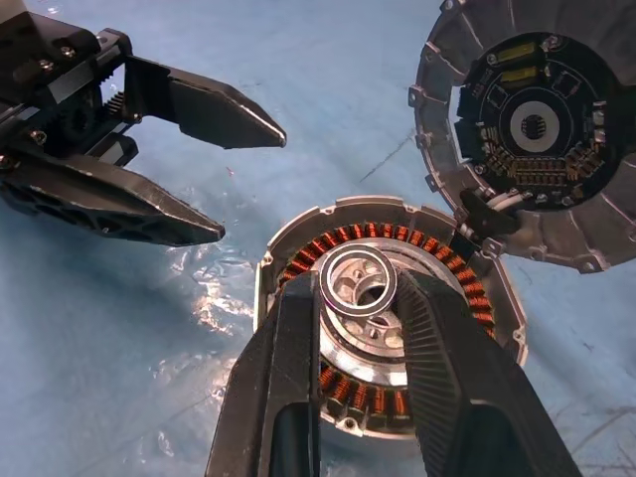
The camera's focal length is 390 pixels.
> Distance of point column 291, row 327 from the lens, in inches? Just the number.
2.9
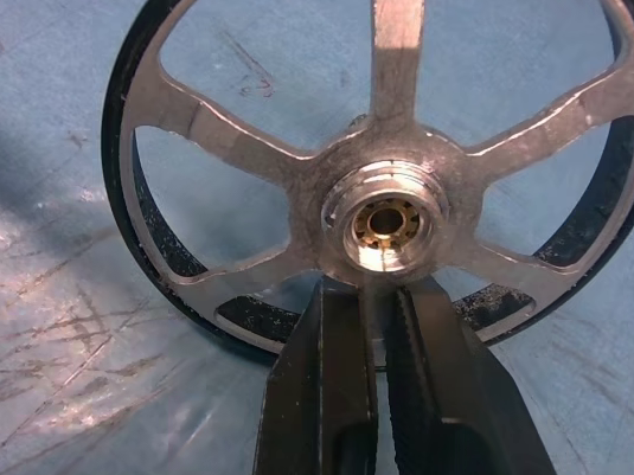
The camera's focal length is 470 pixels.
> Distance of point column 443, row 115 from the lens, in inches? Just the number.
5.8
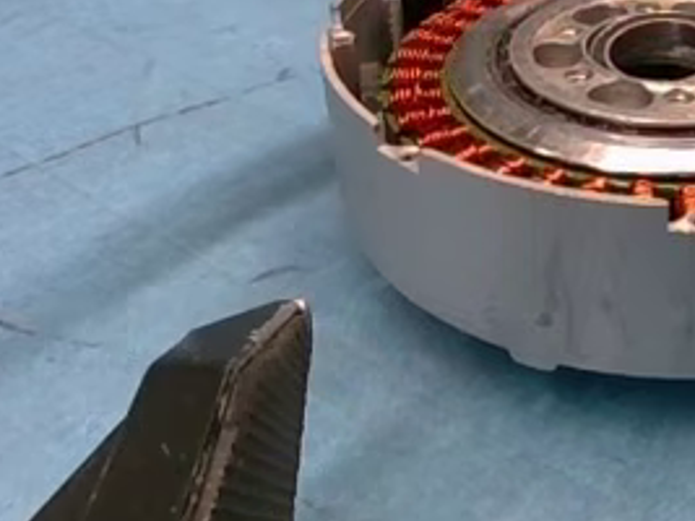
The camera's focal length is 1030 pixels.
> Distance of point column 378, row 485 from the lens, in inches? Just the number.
4.7
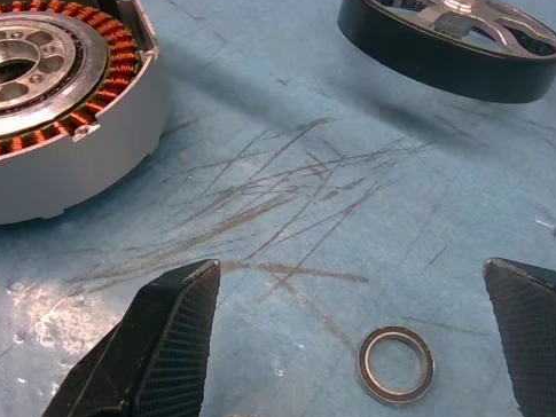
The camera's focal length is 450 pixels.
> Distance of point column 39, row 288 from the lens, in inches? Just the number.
5.1
